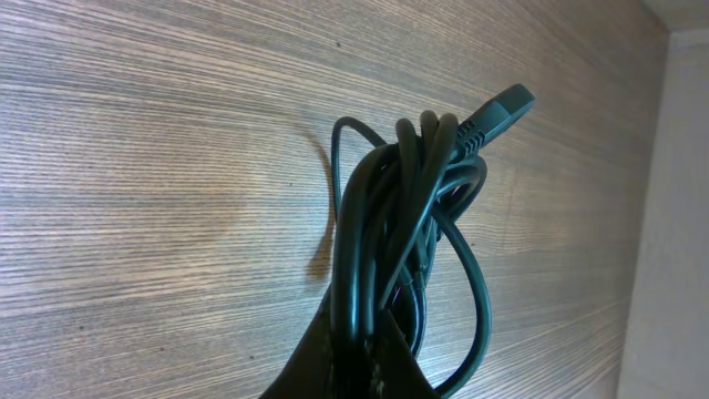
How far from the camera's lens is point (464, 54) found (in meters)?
0.34

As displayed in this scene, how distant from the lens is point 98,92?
181mm

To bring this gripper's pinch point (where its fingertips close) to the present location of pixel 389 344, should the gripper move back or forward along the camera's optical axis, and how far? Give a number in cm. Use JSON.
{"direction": "back", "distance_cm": 2.3}

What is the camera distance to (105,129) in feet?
0.61

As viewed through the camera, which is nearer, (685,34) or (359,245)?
(359,245)

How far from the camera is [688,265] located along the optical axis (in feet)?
2.10

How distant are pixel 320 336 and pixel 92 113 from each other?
18.0cm

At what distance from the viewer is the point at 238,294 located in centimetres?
23.6

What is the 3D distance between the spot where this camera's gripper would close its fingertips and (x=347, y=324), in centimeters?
1.6

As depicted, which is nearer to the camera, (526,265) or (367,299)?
(367,299)

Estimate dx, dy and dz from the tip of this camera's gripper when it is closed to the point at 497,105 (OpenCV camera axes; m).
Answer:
(0.051, -0.067, 0.030)

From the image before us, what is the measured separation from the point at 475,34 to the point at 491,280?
0.858 feet

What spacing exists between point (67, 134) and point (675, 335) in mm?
914

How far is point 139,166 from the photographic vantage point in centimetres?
19.5

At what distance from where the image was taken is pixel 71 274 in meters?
0.18

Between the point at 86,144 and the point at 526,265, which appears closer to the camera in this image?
the point at 86,144

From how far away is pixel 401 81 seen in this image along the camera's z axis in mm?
297

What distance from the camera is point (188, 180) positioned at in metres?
0.21

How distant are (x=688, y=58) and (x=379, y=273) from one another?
85.9cm

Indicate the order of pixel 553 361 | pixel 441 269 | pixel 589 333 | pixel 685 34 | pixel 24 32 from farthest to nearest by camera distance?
pixel 685 34
pixel 589 333
pixel 553 361
pixel 441 269
pixel 24 32

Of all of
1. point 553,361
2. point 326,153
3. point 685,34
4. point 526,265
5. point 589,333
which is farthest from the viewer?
point 685,34

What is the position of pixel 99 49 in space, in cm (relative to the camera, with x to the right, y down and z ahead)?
(-12.9, -7.6, 17.9)

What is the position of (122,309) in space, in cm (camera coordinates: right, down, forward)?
(-13.0, 6.1, 19.8)

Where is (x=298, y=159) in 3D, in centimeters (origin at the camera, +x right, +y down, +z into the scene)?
(-4.0, -2.9, 25.0)

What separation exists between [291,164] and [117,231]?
0.358ft

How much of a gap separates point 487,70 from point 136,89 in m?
0.31

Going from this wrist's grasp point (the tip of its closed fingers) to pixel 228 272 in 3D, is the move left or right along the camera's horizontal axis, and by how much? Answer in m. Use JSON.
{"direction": "left", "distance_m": 0.081}
